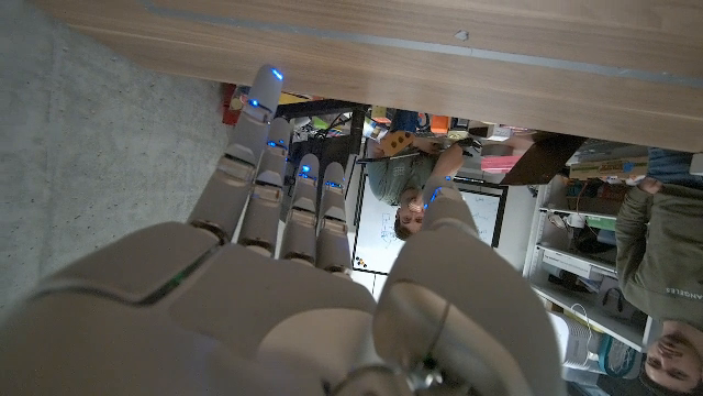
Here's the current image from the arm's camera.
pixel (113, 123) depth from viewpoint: 51.9 cm
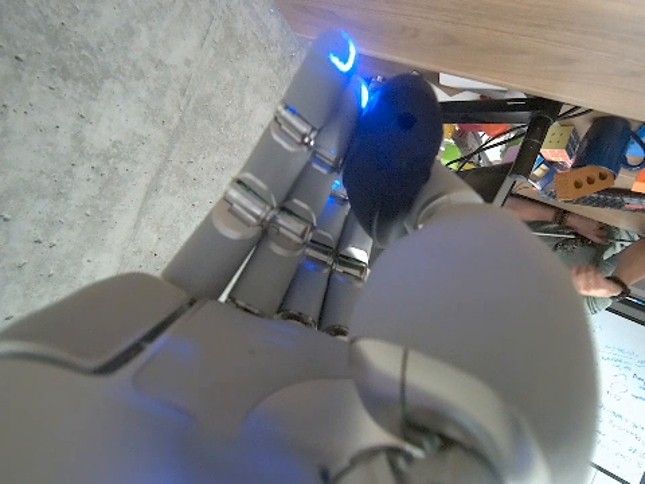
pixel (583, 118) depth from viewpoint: 58.4 cm
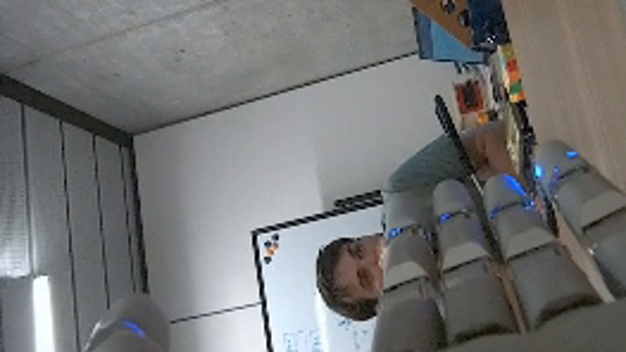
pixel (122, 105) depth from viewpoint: 240.3 cm
